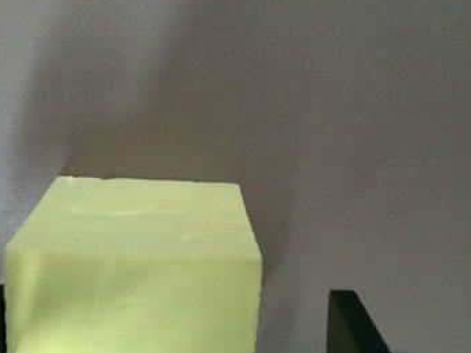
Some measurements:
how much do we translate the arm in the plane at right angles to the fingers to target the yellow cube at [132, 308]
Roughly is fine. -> 1 centimetre to the left / 2 centimetres up
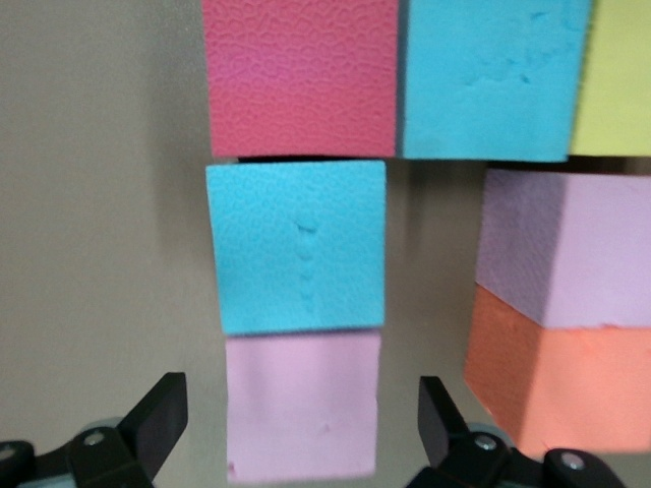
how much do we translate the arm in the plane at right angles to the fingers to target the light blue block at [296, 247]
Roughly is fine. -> 0 centimetres to the left / 6 centimetres up
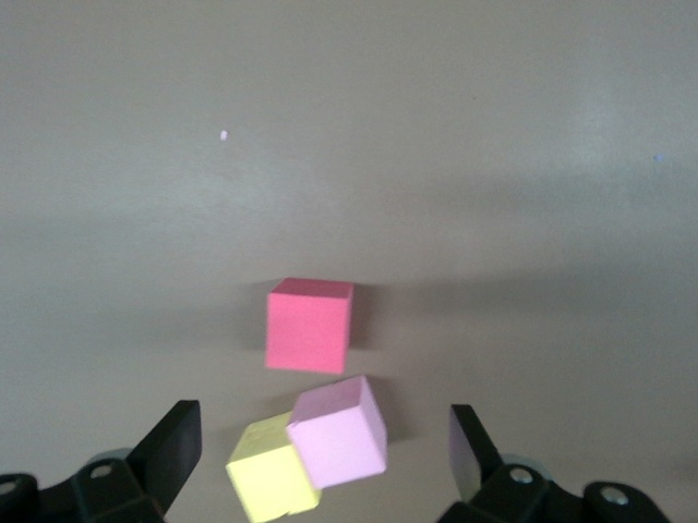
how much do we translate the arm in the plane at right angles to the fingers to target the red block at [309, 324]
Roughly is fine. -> 2 centimetres to the left / 0 centimetres up
